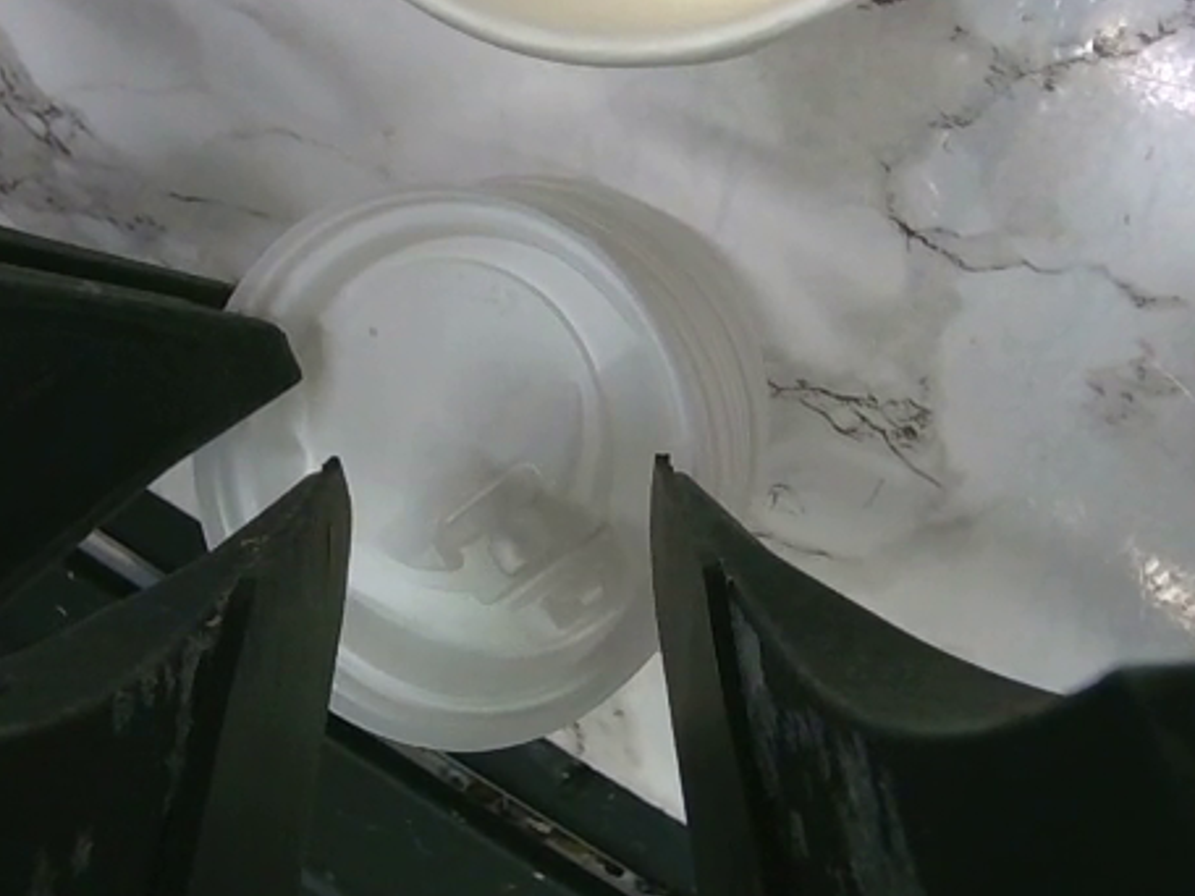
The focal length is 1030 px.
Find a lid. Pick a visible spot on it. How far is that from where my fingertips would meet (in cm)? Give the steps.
Where the fingertips would meet: at (496, 500), depth ≈ 14.9 cm
Lid: at (488, 386), depth ≈ 18.0 cm
Ahead = object depth − fingertip depth = 18.0 − 14.9 = 3.1 cm
Right of the fingertips ≈ -0.3 cm
Down from the fingertips ≈ -1.6 cm
Straight-line distance = √(ahead² + right² + down²) = √(3.1² + (-0.3)² + (-1.6)²) = 3.5 cm
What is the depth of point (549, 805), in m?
0.262
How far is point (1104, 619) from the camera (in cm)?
20.9
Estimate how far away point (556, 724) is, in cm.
17.5
